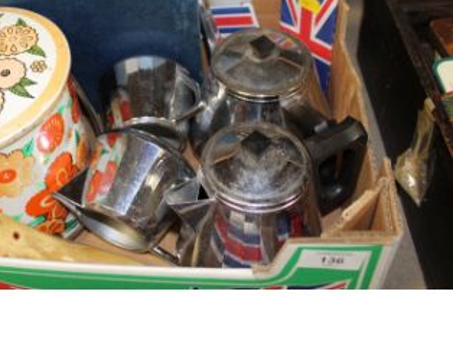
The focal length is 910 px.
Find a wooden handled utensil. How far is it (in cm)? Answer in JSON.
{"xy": [32, 242], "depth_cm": 75.3}
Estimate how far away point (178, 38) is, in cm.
87.2
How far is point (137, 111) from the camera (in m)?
0.84
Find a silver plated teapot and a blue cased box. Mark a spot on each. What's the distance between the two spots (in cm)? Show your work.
Silver plated teapot: pixel (256, 193), depth ~ 68.9 cm
Blue cased box: pixel (97, 2), depth ~ 84.8 cm
Offset across the image ~ 19.8 cm
Depth offset = 84.8 - 68.9 = 15.9 cm
Distance = sqrt(offset across the image**2 + depth offset**2) = sqrt(19.8**2 + 15.9**2) = 25.4 cm
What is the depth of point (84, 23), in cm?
86.9
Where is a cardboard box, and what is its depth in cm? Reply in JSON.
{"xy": [295, 262], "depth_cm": 69.2}
